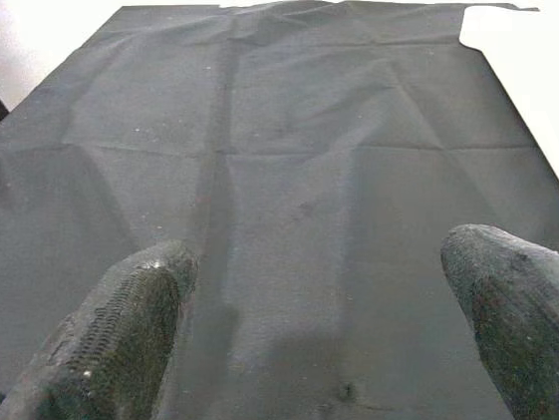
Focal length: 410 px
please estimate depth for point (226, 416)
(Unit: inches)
6.8 inches
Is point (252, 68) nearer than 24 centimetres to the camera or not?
No
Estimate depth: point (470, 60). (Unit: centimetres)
42.3 centimetres
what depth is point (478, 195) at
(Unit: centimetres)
26.6 centimetres
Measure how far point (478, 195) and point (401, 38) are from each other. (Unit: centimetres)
28.3 centimetres
